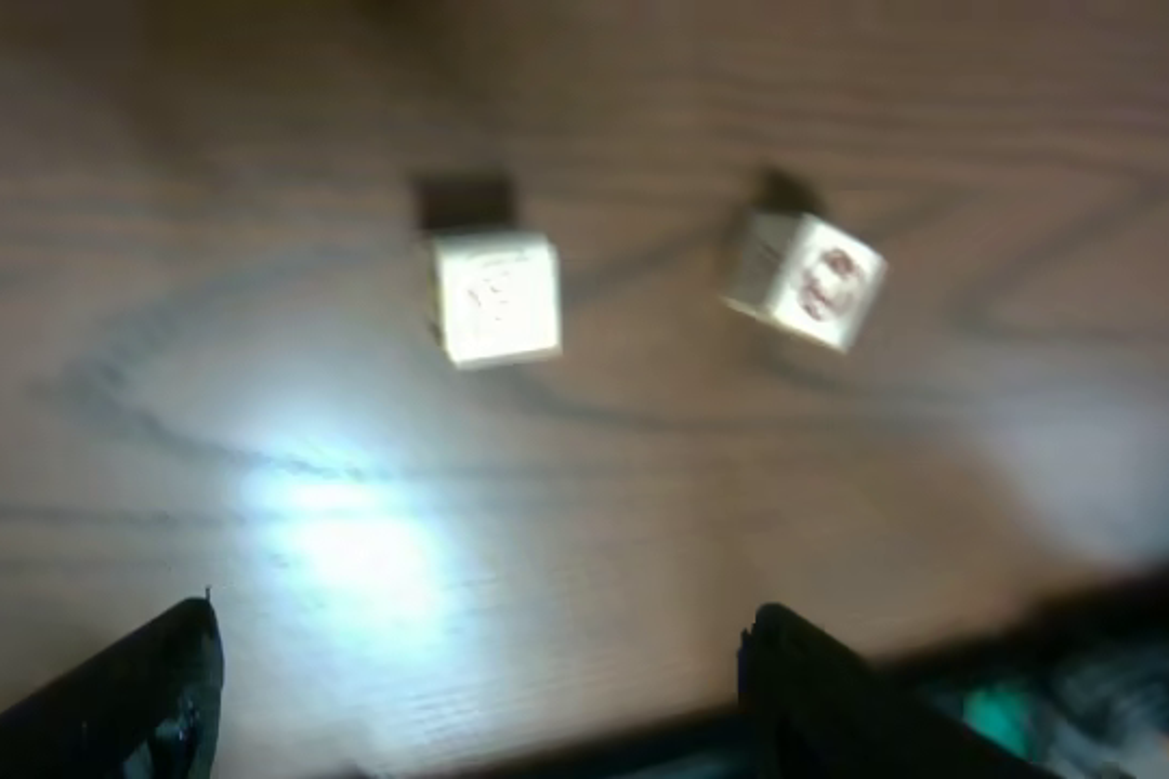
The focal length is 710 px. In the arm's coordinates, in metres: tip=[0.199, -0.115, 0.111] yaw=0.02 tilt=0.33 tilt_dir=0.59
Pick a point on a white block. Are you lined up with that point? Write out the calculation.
White block: at (808, 280)
Going straight down, the gripper lands at: (363, 393)
Gap right in the picture ≈ 0.127 m
Gap up in the picture ≈ 0.034 m
Picture right, in the arm's axes = (cos(yaw), sin(yaw)) = (cos(0.02), sin(0.02)) = (1.000, 0.020)
Picture up, in the arm's axes = (-sin(yaw), cos(yaw)) = (-0.020, 1.000)
Move = gap right · picture right + gap up · picture up = 0.127 · (1.000, 0.020) + 0.034 · (-0.020, 1.000) = (0.126, 0.037) m
Target = tip + move = (0.199, -0.115) + (0.126, 0.037) = (0.325, -0.078) m
Length of the move = √(0.126² + 0.037²) = 0.131 m
Lined up (within 0.02 m)? 0.131 ≥ 0.02, so no
